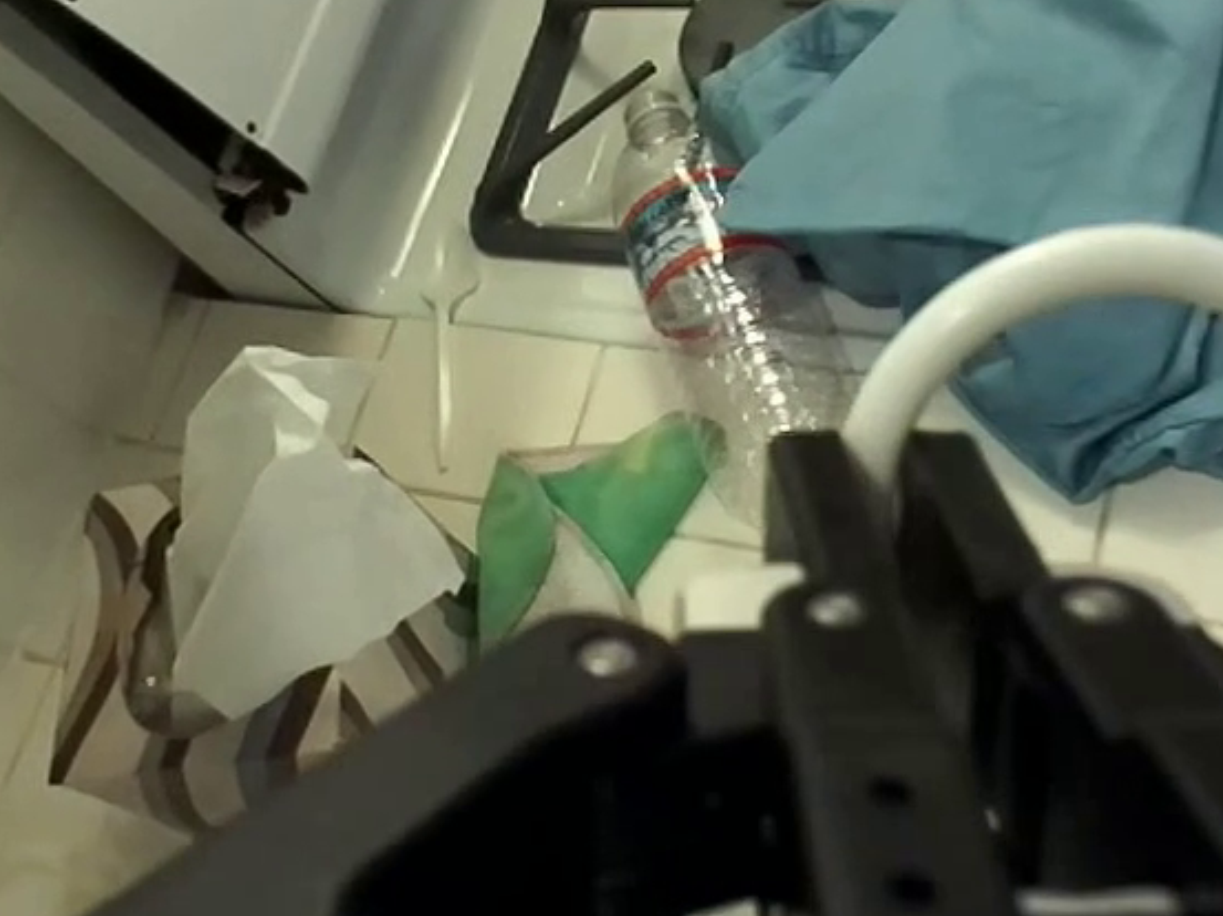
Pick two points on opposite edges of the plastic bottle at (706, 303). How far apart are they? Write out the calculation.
Real size ≈ 6.4 cm
Edge pixels: (653, 324), (800, 268)
Size in the image = √((800 − 653)² + (324 − 268)²) = 157 px
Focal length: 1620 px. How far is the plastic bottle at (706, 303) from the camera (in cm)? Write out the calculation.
Depth = focal length × real size / size in the image = 1620 × 6.4 / 157 = 66.0 cm
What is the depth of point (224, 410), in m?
0.505
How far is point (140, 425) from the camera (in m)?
0.793
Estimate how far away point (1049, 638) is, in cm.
12.6
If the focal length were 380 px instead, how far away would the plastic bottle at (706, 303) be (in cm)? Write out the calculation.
Depth = focal length × real size / size in the image = 380 × 6.4 / 157 = 15.5 cm
